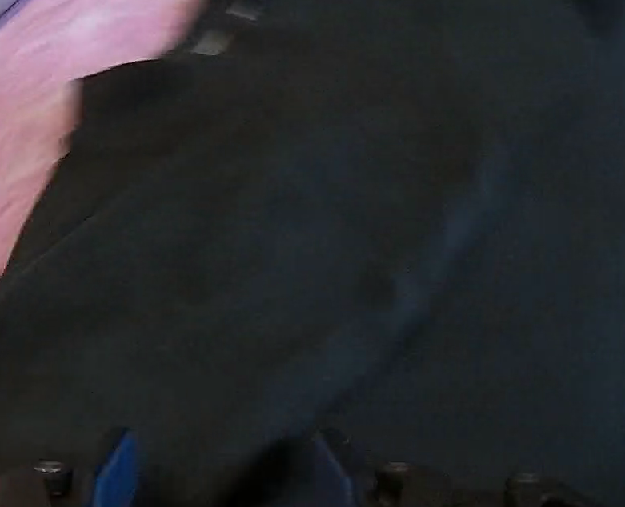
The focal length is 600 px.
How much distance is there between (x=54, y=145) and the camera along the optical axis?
1.000ft

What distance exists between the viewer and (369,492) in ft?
0.328

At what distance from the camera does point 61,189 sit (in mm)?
277

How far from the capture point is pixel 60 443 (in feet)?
0.591

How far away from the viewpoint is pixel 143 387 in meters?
0.188

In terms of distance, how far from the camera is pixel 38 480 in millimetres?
90

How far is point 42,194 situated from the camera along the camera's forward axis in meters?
0.280

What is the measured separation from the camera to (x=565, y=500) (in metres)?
0.088
